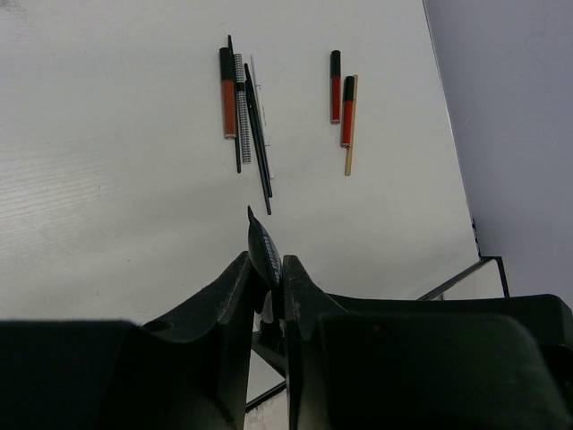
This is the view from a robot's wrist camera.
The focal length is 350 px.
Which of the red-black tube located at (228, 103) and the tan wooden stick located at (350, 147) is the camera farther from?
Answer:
the tan wooden stick
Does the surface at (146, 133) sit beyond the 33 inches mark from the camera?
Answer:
nope
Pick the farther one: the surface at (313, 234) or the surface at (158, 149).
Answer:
the surface at (313, 234)
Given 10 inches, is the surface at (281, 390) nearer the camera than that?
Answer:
nope
